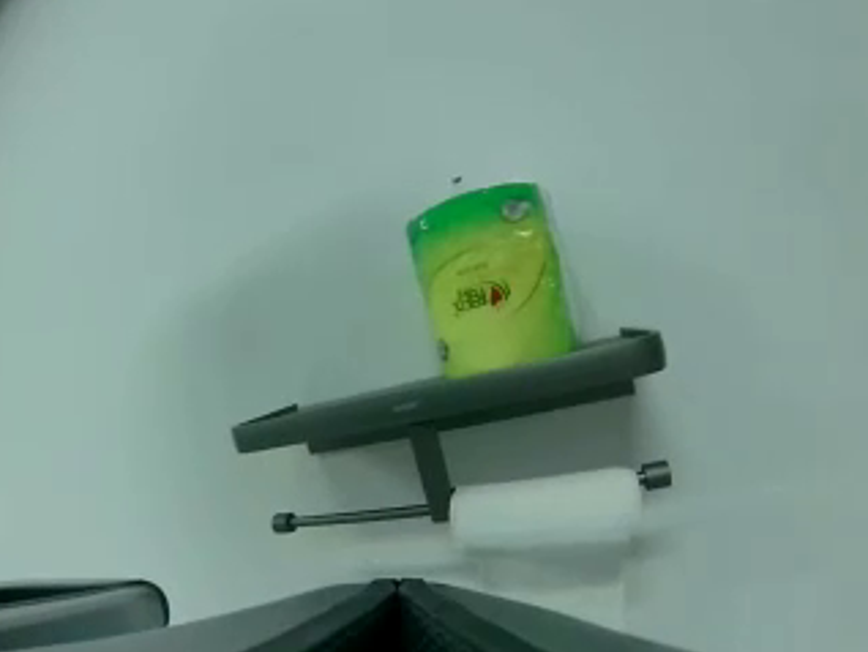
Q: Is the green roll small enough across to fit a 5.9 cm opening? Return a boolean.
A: False
